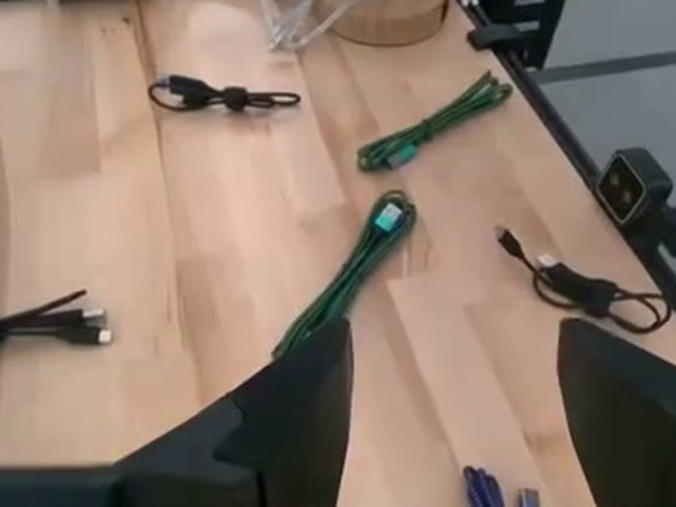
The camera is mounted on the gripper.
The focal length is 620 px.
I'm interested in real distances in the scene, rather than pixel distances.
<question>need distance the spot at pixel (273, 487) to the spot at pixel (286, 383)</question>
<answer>0.7 inches.</answer>
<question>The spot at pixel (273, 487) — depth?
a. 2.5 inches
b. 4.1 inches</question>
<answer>a.</answer>
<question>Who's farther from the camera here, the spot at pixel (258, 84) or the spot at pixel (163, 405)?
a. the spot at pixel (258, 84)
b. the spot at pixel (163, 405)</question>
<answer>a.</answer>
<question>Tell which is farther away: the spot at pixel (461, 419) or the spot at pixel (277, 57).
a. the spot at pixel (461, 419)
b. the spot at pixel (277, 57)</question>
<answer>b.</answer>
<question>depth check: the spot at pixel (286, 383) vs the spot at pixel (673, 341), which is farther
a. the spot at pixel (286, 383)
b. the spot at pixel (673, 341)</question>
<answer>b.</answer>
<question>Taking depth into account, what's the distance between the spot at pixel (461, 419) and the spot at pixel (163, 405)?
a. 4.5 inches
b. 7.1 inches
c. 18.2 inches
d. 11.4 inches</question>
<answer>b.</answer>
